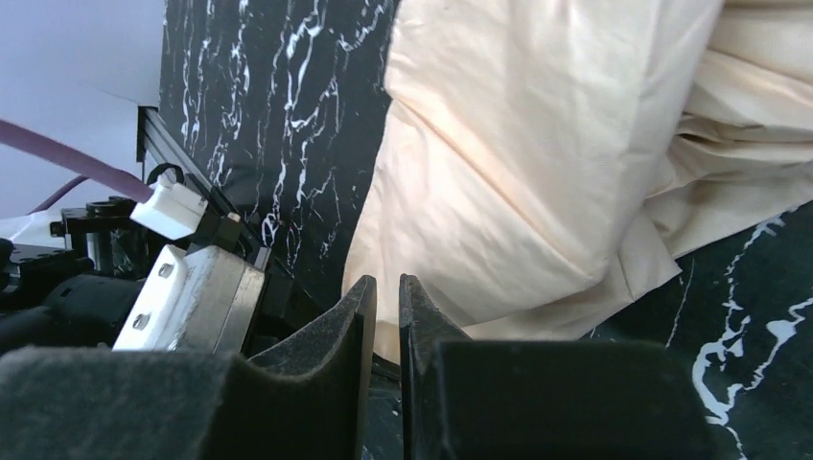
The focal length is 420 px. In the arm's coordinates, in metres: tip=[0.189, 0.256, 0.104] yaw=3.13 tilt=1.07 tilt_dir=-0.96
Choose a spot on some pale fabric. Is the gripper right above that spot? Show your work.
Pale fabric: at (543, 196)
Going straight down, the gripper lands at: (432, 274)
Gap right in the image ≈ 0.042 m
Gap up in the image ≈ 0.030 m
Image right, in the arm's axes = (cos(yaw), sin(yaw)) = (cos(3.13), sin(3.13)) = (-1.000, 0.012)
Image up, in the arm's axes = (-sin(yaw), cos(yaw)) = (-0.012, -1.000)
Move = gap right × image right + gap up × image up = 0.042 × (-1.000, 0.012) + 0.030 × (-0.012, -1.000) = (-0.042, -0.029) m
Target = tip + move = (0.189, 0.256) + (-0.042, -0.029) = (0.147, 0.227) m
Distance to move = √((-0.042)² + (-0.029)²) = 0.051 m
Lined up (within 0.02 m)? 0.051 ≥ 0.02, so no
